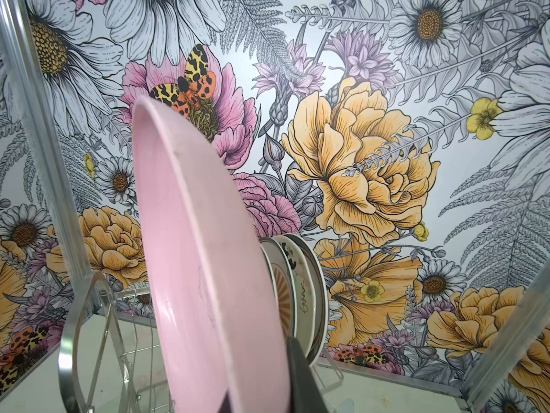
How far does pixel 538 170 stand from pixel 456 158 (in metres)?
0.148

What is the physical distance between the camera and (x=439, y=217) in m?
0.519

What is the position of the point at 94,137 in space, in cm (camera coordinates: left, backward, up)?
(44.9, -57.3, 15.7)

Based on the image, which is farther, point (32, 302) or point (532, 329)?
point (32, 302)

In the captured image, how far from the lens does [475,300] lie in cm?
56.8

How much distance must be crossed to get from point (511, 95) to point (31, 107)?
3.254ft

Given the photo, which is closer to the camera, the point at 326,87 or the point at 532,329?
the point at 326,87

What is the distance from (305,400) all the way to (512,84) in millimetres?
606

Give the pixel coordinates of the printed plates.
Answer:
(301, 286)

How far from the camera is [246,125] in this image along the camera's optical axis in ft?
1.699

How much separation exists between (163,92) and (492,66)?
0.634 meters

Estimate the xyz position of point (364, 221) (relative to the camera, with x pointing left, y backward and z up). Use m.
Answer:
(-0.210, -0.546, -0.035)

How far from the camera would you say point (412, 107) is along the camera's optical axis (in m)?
0.462

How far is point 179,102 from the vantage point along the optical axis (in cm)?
52.1

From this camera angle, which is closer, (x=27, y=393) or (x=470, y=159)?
(x=470, y=159)

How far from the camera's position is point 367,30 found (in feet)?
1.430

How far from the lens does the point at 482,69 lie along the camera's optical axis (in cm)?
42.8

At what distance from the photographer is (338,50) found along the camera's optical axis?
1.483 feet
